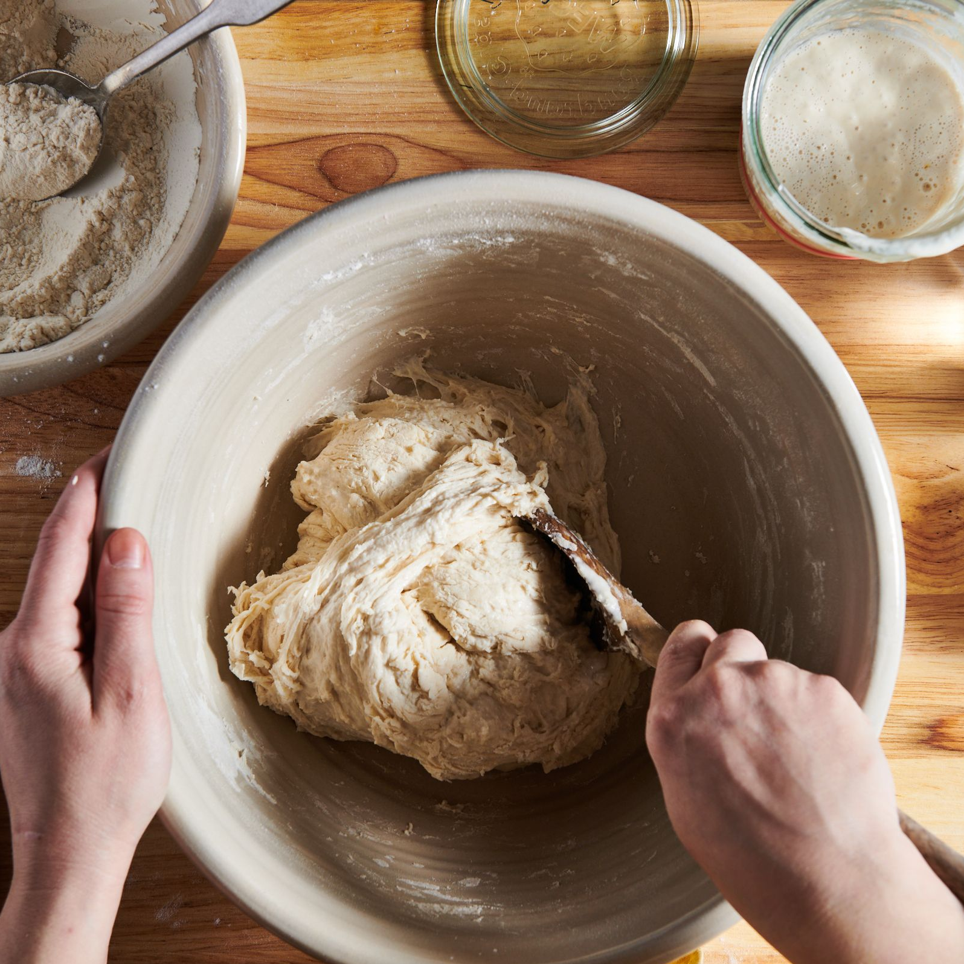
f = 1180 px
How wide is the sticky bread dough at pixel (440, 583) from the gripper's point of view? (Unit: cm)
approximately 16.4 centimetres
